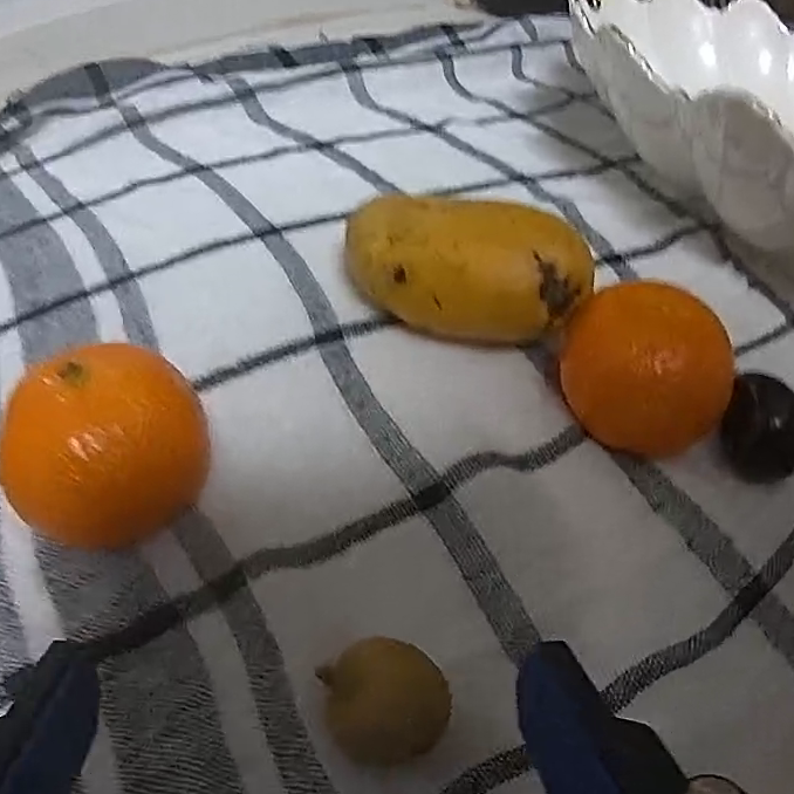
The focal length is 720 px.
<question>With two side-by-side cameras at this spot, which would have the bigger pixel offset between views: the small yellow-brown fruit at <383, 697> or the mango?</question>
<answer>the small yellow-brown fruit</answer>
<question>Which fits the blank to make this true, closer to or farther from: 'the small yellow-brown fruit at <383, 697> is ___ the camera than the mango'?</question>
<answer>closer to</answer>
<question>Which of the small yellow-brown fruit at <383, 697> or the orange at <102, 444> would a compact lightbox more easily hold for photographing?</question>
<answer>the small yellow-brown fruit</answer>
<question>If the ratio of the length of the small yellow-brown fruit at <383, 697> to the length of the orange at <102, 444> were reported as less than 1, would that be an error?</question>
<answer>no</answer>
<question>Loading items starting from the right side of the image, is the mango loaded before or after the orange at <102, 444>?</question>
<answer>before</answer>
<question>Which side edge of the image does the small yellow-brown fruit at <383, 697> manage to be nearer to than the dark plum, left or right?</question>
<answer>left</answer>
